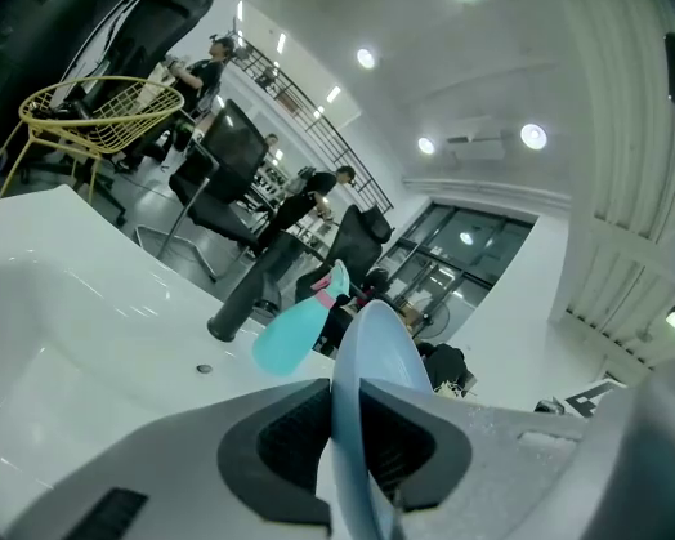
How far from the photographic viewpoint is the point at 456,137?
3392mm

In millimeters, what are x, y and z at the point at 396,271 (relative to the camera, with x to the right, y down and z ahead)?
(1525, 27, 4965)

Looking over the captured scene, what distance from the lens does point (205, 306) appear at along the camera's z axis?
26.7cm

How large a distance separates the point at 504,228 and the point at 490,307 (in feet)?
7.004

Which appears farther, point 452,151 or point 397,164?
point 397,164

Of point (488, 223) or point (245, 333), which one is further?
point (488, 223)

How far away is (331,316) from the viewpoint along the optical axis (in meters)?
0.876

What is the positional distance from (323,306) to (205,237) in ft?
6.024

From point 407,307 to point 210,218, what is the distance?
3.999m

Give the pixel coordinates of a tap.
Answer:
(245, 299)

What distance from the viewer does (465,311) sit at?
326.7cm

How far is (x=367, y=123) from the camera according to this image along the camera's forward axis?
4959mm

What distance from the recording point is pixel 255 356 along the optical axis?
26.6 centimetres

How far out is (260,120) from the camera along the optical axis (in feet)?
13.357

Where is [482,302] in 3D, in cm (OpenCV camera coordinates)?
(250.6, 52.8, 289.4)

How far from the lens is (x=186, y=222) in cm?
152.9

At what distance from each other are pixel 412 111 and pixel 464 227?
3350 millimetres

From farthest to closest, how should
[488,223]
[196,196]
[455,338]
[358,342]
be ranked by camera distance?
1. [488,223]
2. [455,338]
3. [196,196]
4. [358,342]

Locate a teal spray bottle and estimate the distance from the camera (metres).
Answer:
[294,333], 0.274 metres
